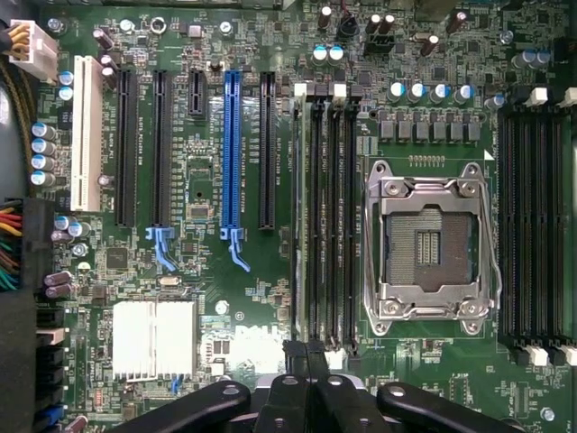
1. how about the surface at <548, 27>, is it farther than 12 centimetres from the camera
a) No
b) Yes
b) Yes
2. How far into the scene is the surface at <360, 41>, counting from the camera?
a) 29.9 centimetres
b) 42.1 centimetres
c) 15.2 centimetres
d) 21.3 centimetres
d) 21.3 centimetres
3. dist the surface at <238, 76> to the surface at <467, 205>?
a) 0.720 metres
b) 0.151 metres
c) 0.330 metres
b) 0.151 metres
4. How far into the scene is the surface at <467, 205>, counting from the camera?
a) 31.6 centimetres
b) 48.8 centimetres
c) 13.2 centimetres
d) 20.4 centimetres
d) 20.4 centimetres
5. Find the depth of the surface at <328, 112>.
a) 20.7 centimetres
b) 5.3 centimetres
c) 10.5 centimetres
a) 20.7 centimetres
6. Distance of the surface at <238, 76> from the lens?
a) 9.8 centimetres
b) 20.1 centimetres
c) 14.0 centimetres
b) 20.1 centimetres
